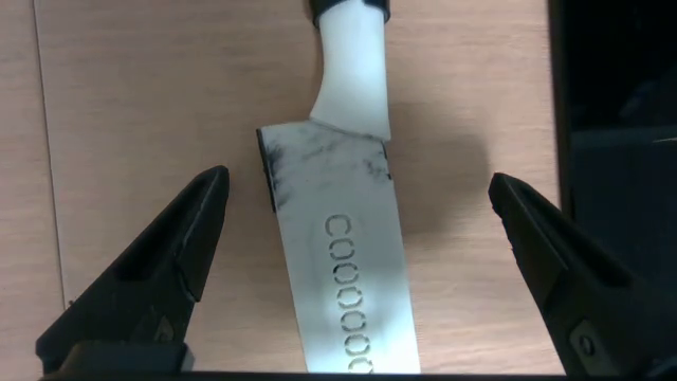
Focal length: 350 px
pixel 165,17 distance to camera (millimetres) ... 139
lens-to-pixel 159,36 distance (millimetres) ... 139
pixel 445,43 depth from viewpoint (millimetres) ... 148
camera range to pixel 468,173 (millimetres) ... 146
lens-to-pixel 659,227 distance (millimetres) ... 149
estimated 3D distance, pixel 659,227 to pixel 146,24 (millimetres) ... 233
